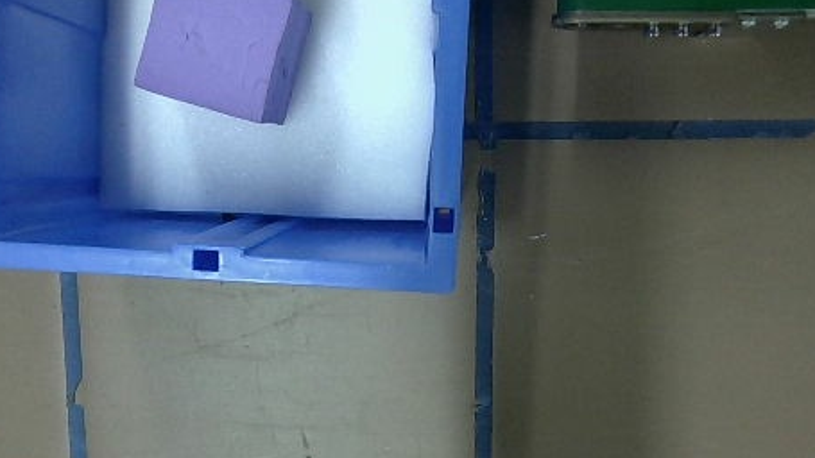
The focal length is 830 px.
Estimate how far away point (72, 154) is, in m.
0.412
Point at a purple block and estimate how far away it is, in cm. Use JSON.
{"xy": [224, 38], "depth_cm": 37.7}
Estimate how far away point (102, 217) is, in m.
0.437
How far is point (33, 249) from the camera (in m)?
0.342
